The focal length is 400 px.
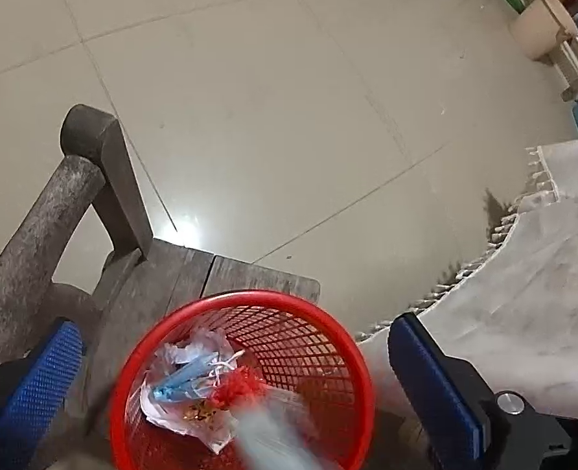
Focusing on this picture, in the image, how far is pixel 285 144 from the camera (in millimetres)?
818

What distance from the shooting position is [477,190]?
104.4cm

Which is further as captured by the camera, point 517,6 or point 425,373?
point 517,6

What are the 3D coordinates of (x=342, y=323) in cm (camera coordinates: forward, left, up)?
(77.6, -10.8, -17.4)

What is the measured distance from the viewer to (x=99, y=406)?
0.359 m

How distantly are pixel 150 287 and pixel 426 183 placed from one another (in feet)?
2.503

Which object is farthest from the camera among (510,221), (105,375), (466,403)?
(510,221)

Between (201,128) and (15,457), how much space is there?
74.6cm

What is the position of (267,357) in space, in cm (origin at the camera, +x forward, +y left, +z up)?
(41.7, 2.0, -13.2)

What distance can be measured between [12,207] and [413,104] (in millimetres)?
991

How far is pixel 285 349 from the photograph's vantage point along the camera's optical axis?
37.9 cm

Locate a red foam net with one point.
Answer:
(231, 388)

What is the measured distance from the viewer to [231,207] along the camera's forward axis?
740 mm

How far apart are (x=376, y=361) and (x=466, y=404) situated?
1.218ft

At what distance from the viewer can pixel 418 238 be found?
2.974 ft

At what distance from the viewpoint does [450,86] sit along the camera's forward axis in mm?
1121

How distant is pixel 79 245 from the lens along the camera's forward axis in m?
0.613

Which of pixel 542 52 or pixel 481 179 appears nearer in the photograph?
pixel 481 179

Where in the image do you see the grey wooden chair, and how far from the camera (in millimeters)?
(80, 197), 207 millimeters
